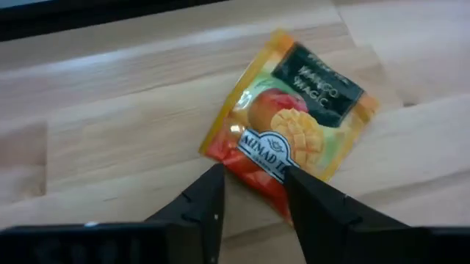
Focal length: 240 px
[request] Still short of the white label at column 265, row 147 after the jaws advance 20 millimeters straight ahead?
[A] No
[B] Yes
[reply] A
